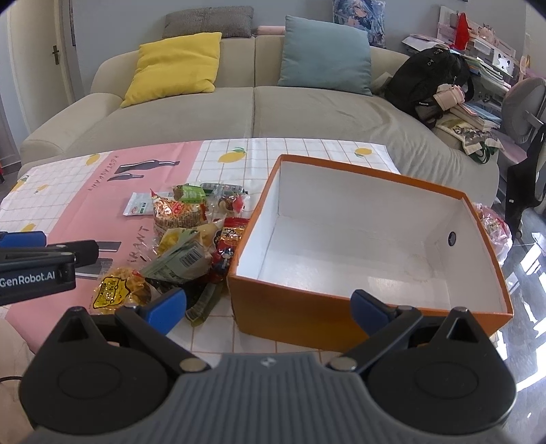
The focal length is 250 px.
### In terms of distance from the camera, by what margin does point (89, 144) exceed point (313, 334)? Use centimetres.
Approx. 45.8 centimetres

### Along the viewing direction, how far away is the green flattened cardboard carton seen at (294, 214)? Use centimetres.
No green flattened cardboard carton in view

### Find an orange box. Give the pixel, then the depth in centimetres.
(300, 314), 21.4 centimetres

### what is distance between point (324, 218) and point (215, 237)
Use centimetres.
Approx. 19.2 centimetres

